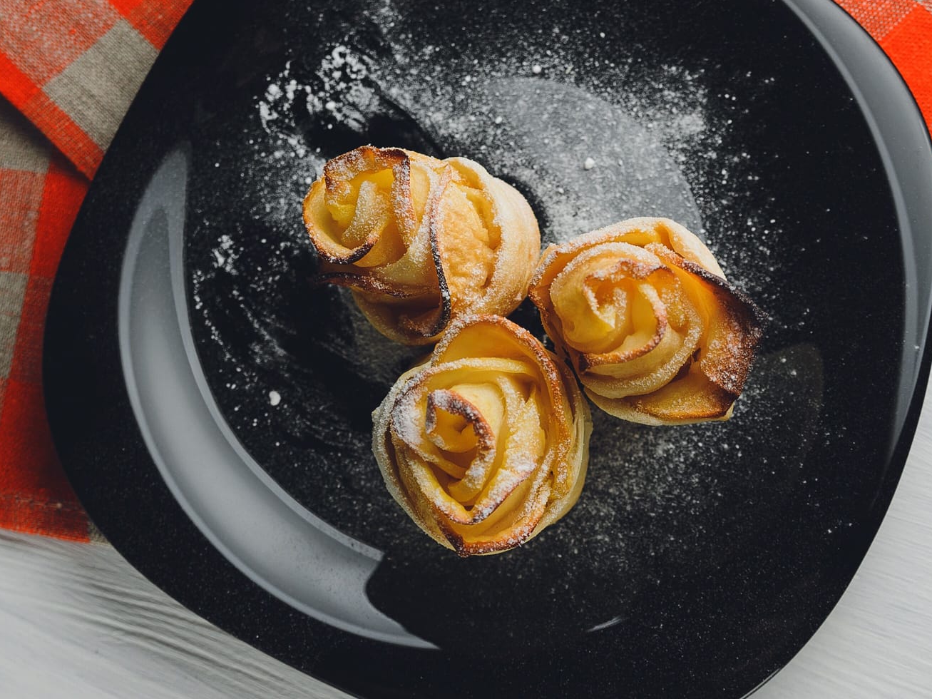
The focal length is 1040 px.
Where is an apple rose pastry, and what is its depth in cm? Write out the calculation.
Location: (483, 439)
Opposite edges: (467, 554), (503, 318)
Span in the image = √((503 − 467)² + (554 − 318)²) = 239 px
Actual span ≈ 6.6 cm
Distance = focal length × actual span / span in the image = 1040 × 6.6 / 239 = 28.7 cm
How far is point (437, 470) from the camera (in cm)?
28.9
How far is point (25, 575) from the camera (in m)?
0.39
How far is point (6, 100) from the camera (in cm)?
39.1
